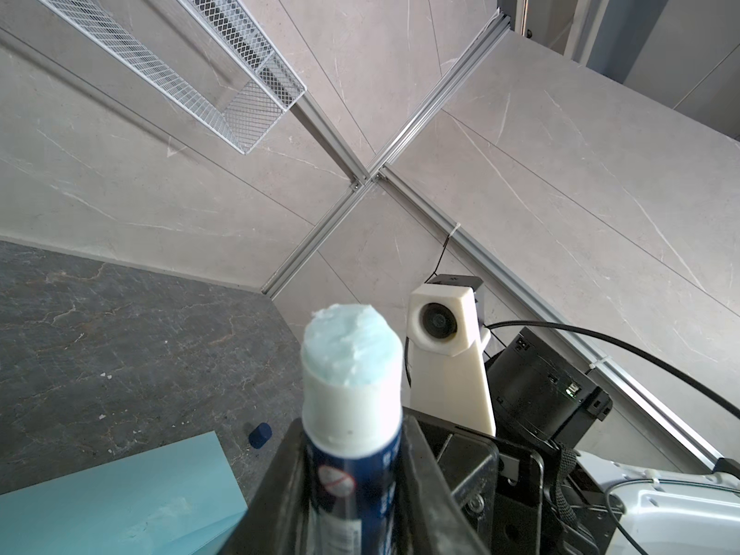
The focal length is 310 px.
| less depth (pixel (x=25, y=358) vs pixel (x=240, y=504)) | Pixel (x=25, y=358). |
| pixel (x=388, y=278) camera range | 0.82 m. |
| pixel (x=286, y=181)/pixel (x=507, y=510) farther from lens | Pixel (x=286, y=181). |
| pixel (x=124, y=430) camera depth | 0.34 m. |
